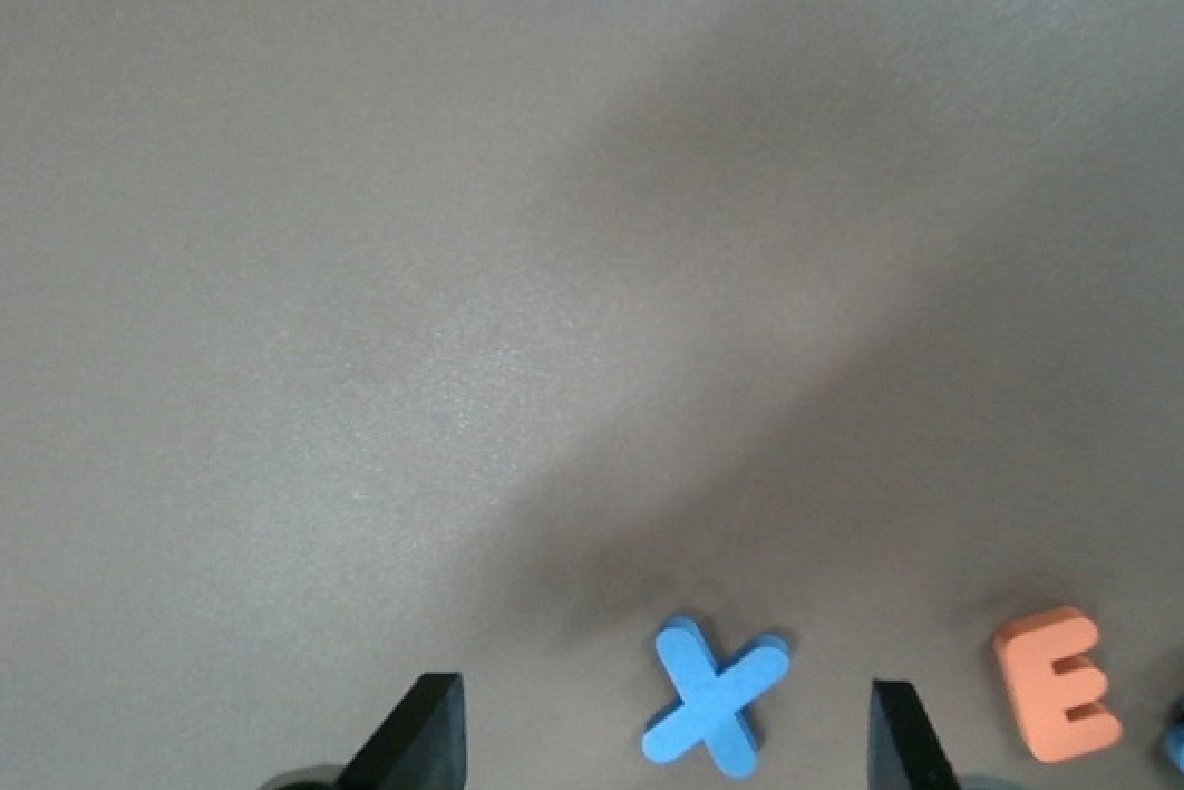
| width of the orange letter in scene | 2.1 cm |
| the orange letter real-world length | 3.3 cm |
